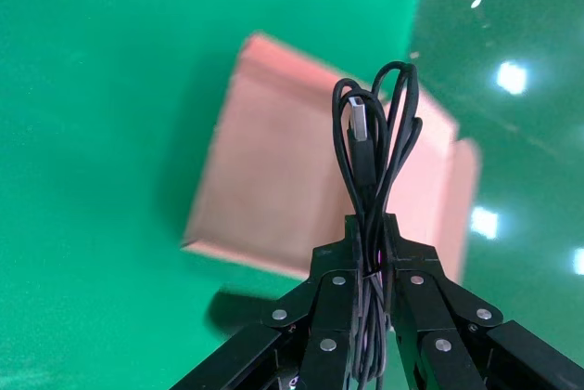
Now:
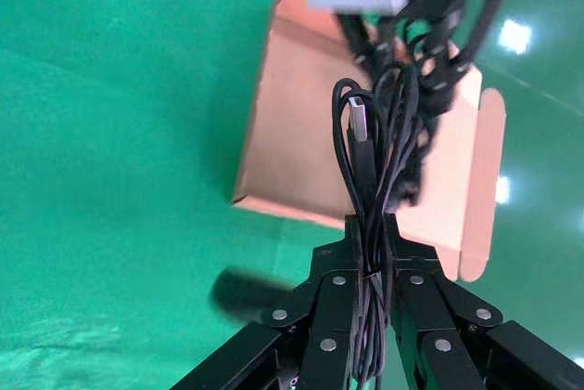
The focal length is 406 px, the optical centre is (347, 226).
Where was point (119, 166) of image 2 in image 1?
[61, 205]
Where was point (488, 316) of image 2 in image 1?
on the gripper
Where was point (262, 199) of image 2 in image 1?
[214, 243]
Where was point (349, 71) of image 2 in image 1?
[314, 117]
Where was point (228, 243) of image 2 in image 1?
[175, 287]
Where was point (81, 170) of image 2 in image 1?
[19, 207]
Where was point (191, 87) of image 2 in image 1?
[147, 126]
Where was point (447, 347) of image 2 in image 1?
on the gripper
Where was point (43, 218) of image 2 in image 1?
out of view
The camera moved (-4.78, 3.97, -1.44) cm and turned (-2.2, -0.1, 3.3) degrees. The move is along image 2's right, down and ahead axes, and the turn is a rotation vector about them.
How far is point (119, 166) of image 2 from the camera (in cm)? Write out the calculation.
Match in image 1: (61, 205)
Lens distortion: small
With the camera's turn undone = (61, 205) rotated by (2.2, 0.1, -3.3) degrees = (60, 206)
Disparity in x = 60 - 119 = -59 px
Pixels from centre = 60 - 347 = -287 px
Depth = (focal length * move right - pixels from centre * move ahead) / disparity = (406 * (-4.78) - (-287) * (-1.44)) / (-59) = (-1940.68 - 413.28) / (-59) = -2353.96 / (-59) = 39.9 cm
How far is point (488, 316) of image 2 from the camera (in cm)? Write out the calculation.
Match in image 1: it moves with the camera, so can't triangulate
Estimated depth ~ 10.0 cm
